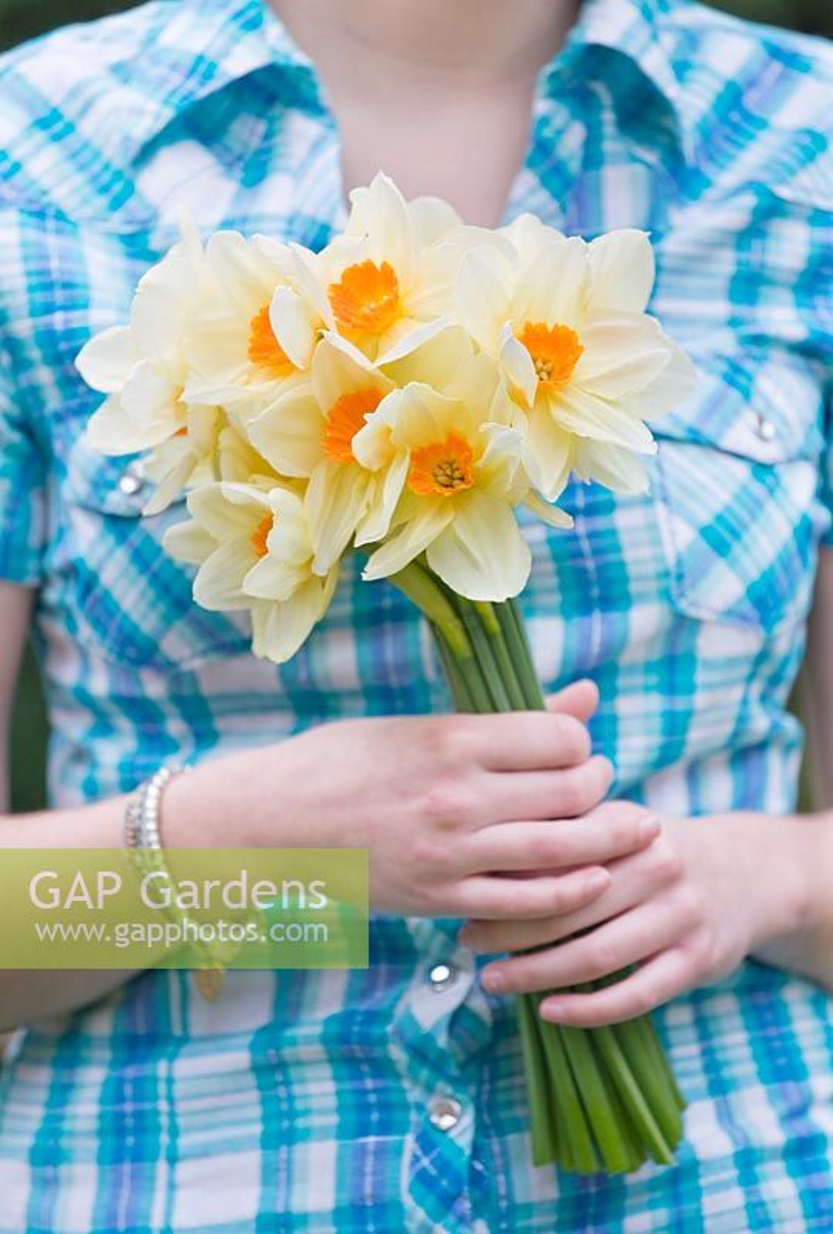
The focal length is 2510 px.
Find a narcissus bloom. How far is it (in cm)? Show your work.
Pixel: (576, 349)
Edges: (523, 216), (631, 491)
Span in pixels = √((631 - 523)² + (491 - 216)²) = 295 px
Actual span ≈ 9.5 cm
Depth = focal length · actual span / span in pixels = 2510 · 9.5 / 295 = 80.8 cm
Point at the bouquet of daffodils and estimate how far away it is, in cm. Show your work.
Pixel: (411, 483)
Edges: (326, 252), (642, 1154)
Span in pixels = √((642 - 326)² + (1154 - 252)²) = 956 px
Actual span ≈ 30.7 cm
Depth = focal length · actual span / span in pixels = 2510 · 30.7 / 956 = 80.6 cm
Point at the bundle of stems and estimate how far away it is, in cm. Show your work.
Pixel: (559, 1065)
Edges: (420, 560), (623, 1171)
Span in pixels = √((623 - 420)² + (1171 - 560)²) = 644 px
Actual span ≈ 23.0 cm
Depth = focal length · actual span / span in pixels = 2510 · 23.0 / 644 = 89.6 cm
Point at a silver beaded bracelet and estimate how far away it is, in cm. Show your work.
Pixel: (156, 861)
Edges: (141, 787), (209, 1000)
Span in pixels = √((209 - 141)² + (1000 - 787)²) = 224 px
Actual span ≈ 8.2 cm
Depth = focal length · actual span / span in pixels = 2510 · 8.2 / 224 = 91.9 cm
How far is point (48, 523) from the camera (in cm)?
97.5
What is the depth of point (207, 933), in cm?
92.1
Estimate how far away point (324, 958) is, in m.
0.941
